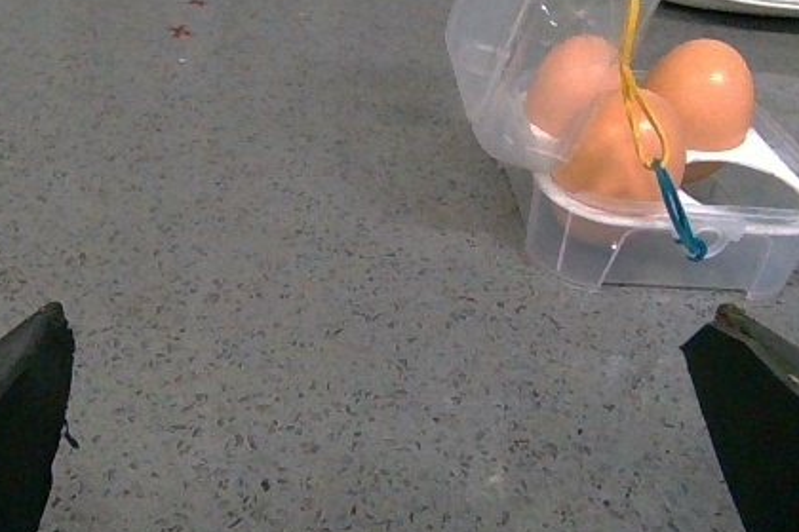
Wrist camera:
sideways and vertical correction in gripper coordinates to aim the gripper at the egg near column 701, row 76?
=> 13.8 cm right and 4.1 cm down
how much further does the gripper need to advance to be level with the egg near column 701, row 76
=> 18.7 cm
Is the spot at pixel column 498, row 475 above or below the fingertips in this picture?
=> below
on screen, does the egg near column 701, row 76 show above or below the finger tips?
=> above
